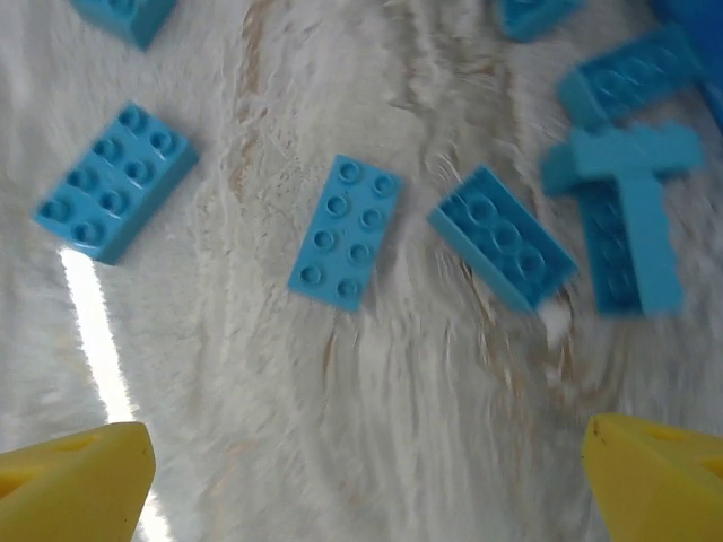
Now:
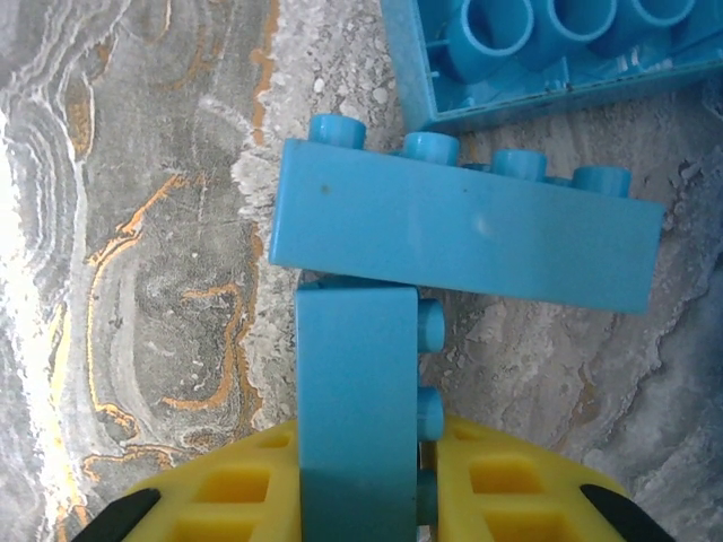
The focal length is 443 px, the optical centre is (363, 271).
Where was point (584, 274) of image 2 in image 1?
[678, 156]
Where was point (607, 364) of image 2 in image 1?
[689, 214]
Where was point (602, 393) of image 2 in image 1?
[693, 227]
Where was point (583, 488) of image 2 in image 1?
on the gripper
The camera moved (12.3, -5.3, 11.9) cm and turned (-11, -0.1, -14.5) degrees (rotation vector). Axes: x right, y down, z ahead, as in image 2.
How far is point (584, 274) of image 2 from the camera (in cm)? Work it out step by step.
Match in image 1: (678, 156)
Lens distortion: small
With the camera's turn undone = (678, 156) rotated by (11, 0.1, 14.5) degrees = (727, 150)
Parallax in x = 727 − 584 = 143 px
Pixels from centre = 727 − 363 = 364 px
Depth = (focal length × move right − pixels from centre × move ahead) ÷ parallax = (443 × 12.3 − 364 × 11.9) ÷ 143 = (5448.9 − 4331.6) ÷ 143 = 1117.3 ÷ 143 = 7.8 cm
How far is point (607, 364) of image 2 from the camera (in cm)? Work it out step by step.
Match in image 1: (689, 214)
Lens distortion: small
With the camera's turn undone = (689, 214) rotated by (11, 0.1, 14.5) degrees = (713, 213)
Parallax in y = 213 − 364 = -151 px
Pixels from centre = 213 − 271 = -58 px
Depth = (focal length × move down − pixels from centre × move ahead) ÷ parallax = (443 × (-5.3) − (-58) × 11.9) ÷ (-151) = (-2347.9 − (-690.2)) ÷ (-151) = -1657.7 ÷ (-151) = 11.0 cm
